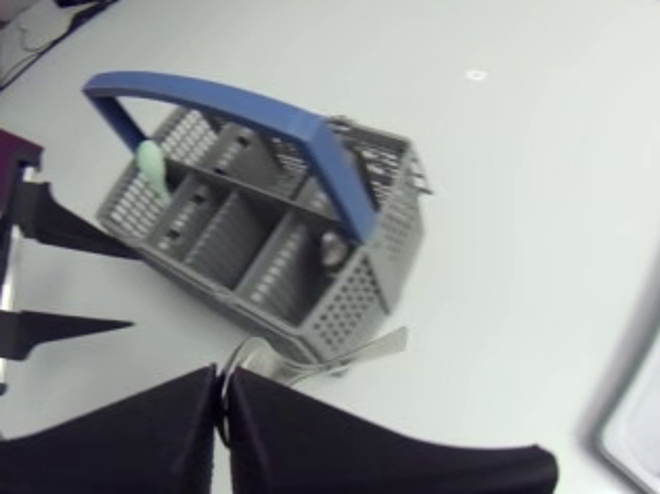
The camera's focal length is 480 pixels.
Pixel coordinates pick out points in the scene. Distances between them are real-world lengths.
distance between pixel (x=40, y=419) and pixel (x=466, y=210): 473 millimeters
farther one between pixel (x=89, y=53) and pixel (x=466, y=210): Pixel (x=89, y=53)
pixel (x=89, y=53) → pixel (x=286, y=245) length: 736 millimeters
nearer of pixel (x=40, y=419) and pixel (x=141, y=415): Pixel (x=141, y=415)
greater camera distance (pixel (x=286, y=245), pixel (x=118, y=273)): Pixel (x=118, y=273)
camera-to-pixel (x=409, y=63) distance: 515 millimeters
distance pixel (x=409, y=63) to pixel (x=118, y=273): 404 millimeters
